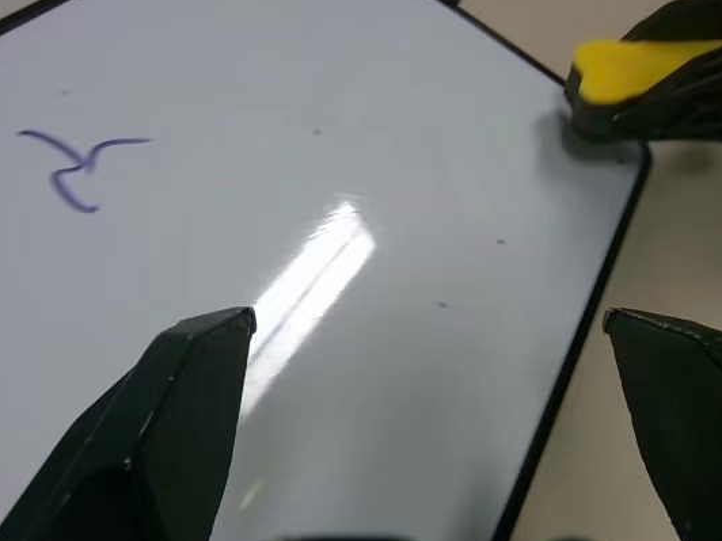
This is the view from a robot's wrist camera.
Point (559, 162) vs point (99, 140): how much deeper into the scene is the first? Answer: About 4.2 centimeters.
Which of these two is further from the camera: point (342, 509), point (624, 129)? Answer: Point (624, 129), by depth.
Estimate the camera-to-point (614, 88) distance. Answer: I'd say 17.7 centimeters.
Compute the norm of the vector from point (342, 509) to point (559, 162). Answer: My estimate is 15.5 centimeters.
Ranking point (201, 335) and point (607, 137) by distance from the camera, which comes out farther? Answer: Point (607, 137) is more distant.
